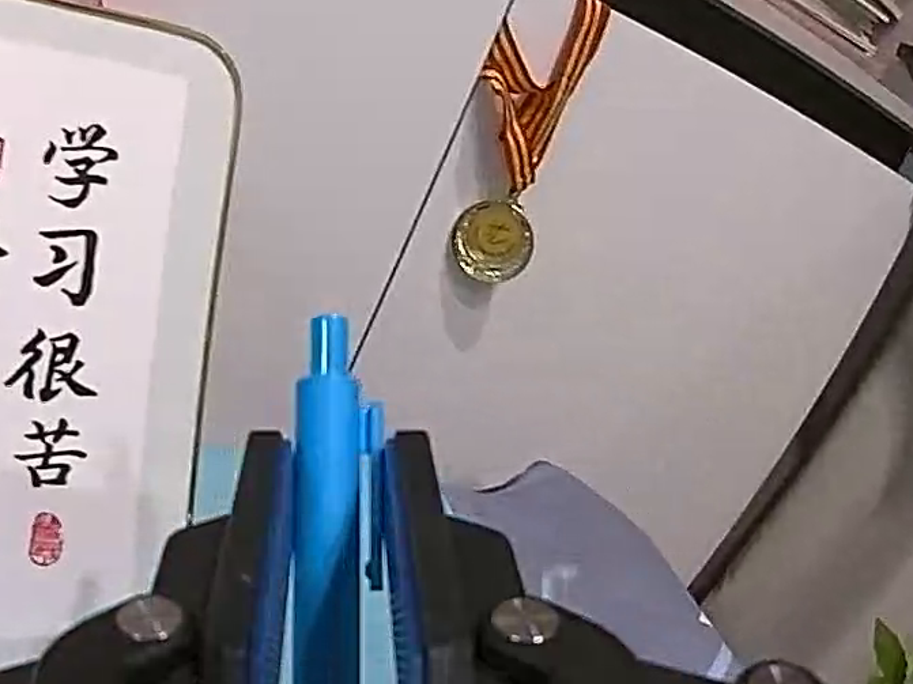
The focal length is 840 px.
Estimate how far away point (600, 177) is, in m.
0.645
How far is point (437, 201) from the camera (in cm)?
62.6
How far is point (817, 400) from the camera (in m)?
0.821
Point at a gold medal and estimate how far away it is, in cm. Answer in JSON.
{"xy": [490, 241], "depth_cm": 63.0}
